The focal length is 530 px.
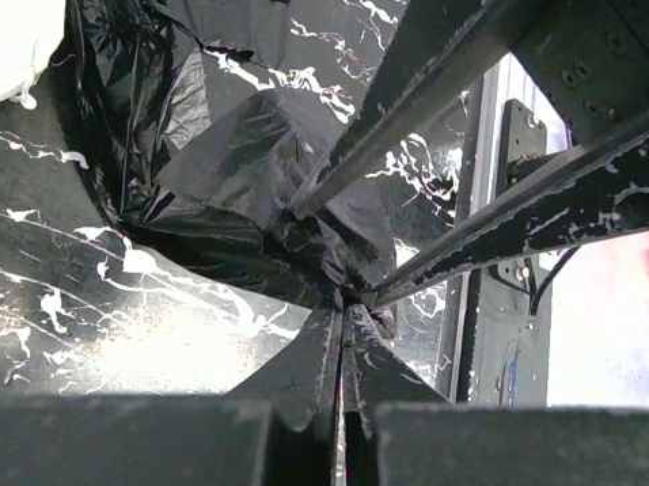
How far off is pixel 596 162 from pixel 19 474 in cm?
10.0

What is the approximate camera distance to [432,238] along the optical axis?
1.488 ft

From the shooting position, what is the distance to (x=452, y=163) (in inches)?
19.11

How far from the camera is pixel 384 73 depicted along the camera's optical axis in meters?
0.115

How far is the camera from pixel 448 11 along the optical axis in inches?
3.94

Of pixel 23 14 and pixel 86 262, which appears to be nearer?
pixel 23 14

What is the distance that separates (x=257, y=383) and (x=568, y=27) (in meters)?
0.094

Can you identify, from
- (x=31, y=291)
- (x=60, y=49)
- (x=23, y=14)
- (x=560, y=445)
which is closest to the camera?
(x=560, y=445)

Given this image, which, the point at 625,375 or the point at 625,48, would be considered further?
the point at 625,375

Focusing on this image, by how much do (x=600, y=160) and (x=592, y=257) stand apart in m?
0.590

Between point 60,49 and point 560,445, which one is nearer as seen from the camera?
point 560,445

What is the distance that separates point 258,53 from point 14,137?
0.547 ft

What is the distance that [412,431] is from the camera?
0.032 m

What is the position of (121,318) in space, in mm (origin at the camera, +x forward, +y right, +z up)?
(289, -109, -41)

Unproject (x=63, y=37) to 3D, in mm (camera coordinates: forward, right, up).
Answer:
(287, -140, 110)

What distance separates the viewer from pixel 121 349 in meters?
0.286

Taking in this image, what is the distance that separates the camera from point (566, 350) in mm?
555

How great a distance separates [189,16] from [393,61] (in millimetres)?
266

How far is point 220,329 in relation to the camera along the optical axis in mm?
322

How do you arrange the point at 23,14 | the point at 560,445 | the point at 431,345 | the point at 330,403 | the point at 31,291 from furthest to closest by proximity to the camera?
the point at 431,345 > the point at 31,291 > the point at 23,14 > the point at 330,403 > the point at 560,445

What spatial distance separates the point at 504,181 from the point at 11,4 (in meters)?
0.432

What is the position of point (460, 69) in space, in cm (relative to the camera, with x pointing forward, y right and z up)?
(11.1, 2.9, 3.7)

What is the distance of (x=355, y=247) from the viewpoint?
6.02 inches
